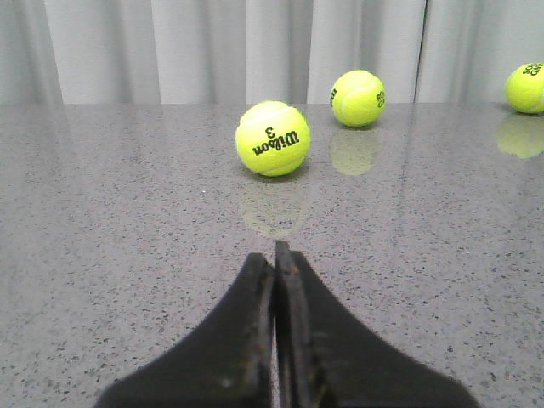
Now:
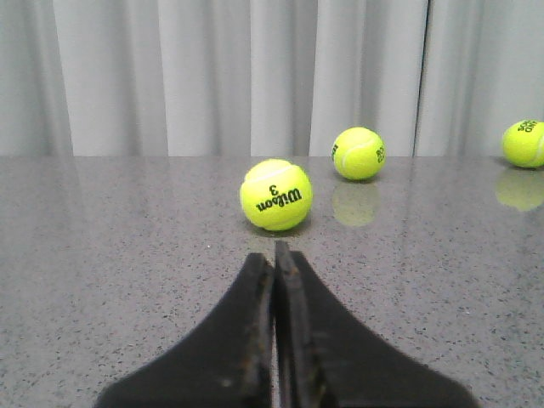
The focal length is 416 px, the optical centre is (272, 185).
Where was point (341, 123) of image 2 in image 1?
[340, 70]
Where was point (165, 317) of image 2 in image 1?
[161, 258]
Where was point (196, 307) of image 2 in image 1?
[193, 249]
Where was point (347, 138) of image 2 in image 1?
[346, 82]
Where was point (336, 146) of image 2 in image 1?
[335, 91]
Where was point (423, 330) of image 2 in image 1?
[422, 269]
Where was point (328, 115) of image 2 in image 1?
[327, 59]
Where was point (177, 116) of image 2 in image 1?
[169, 61]
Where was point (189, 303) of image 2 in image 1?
[186, 245]
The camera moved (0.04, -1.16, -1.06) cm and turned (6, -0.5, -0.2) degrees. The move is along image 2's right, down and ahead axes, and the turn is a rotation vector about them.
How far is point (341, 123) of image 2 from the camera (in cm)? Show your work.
Match in image 1: (340, 70)
Lens distortion: small
Without the rotation = (340, 70) rotated by (-6, 0.5, 0.2) degrees = (342, 116)
Disparity in y = 116 - 123 = -7 px, too small to triangulate
Depth by eye ~ 65.0 cm
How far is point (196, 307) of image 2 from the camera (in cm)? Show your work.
Match in image 1: (193, 249)
Lens distortion: small
Without the rotation = (193, 249) rotated by (-6, 0.5, 0.2) degrees = (195, 294)
Disparity in y = 294 - 307 = -13 px
Pixels from centre = 294 - 185 = 109 px
Depth = (focal length * move down - pixels from centre * move ahead) / disparity = (416 * (-1.16) - 109 * (-1.06)) / (-13) = (-482.56 - (-115.54)) / (-13) = -367.02 / (-13) = 28.2 cm
